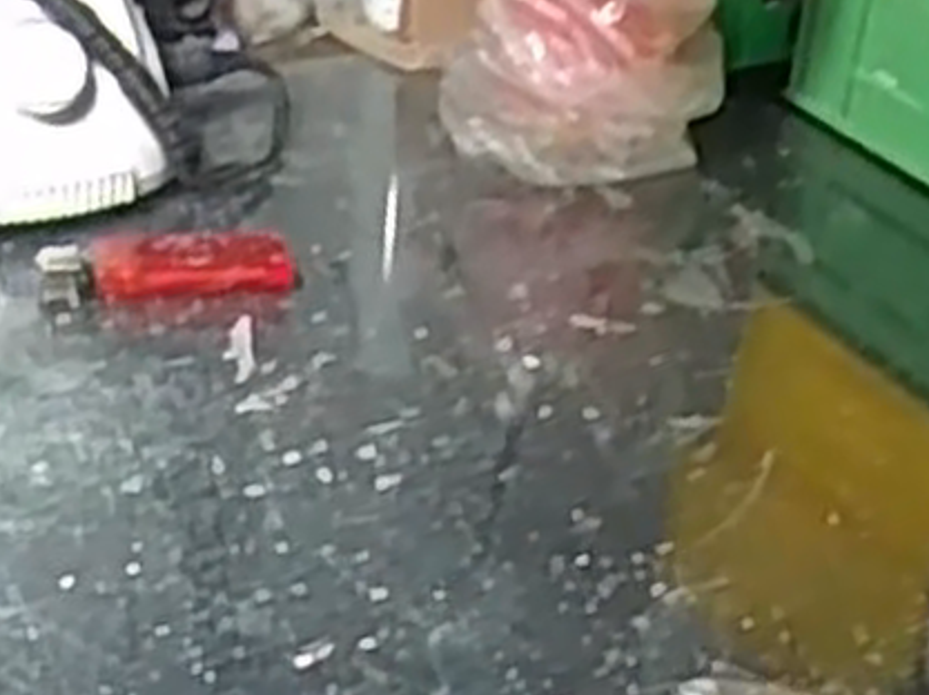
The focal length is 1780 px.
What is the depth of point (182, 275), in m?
0.580
